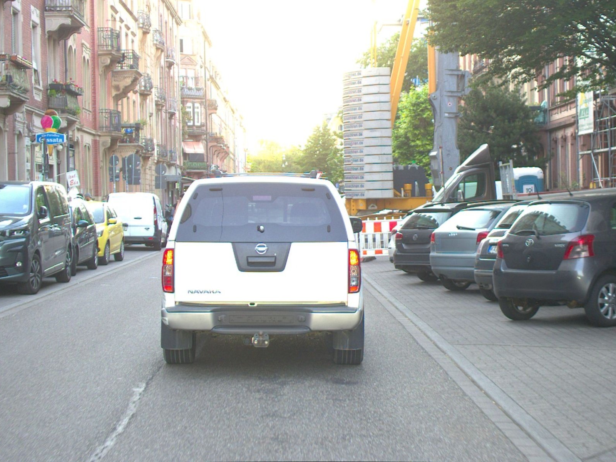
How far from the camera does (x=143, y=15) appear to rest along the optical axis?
7137 cm

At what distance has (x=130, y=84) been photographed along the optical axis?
62.1m

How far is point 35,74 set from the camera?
3793 cm

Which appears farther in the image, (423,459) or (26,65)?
(26,65)

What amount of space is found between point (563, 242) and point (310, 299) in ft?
16.3

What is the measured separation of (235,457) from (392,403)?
2.40 m

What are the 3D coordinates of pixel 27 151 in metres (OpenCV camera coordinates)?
(-8.48, -2.38, 39.84)

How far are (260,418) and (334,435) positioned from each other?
0.84 m

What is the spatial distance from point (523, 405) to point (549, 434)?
1215 mm

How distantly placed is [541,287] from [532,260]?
368 millimetres

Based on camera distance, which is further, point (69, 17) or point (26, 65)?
point (69, 17)

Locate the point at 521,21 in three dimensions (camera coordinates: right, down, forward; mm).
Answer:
(3852, -3758, 23828)

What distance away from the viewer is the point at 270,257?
11.1 metres

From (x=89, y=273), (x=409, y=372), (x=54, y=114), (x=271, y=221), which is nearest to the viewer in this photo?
(x=409, y=372)

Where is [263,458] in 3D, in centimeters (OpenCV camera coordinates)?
(-27, 137, 799)

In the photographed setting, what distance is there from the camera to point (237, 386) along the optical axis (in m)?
11.0

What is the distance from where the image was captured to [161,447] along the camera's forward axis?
26.9 feet

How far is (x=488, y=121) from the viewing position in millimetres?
57621

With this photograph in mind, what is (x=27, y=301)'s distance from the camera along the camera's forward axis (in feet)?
63.7

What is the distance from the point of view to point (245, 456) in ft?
26.2

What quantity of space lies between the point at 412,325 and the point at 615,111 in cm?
3432

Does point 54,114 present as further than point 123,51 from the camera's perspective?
No

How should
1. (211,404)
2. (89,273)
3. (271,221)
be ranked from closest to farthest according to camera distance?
(211,404) < (271,221) < (89,273)
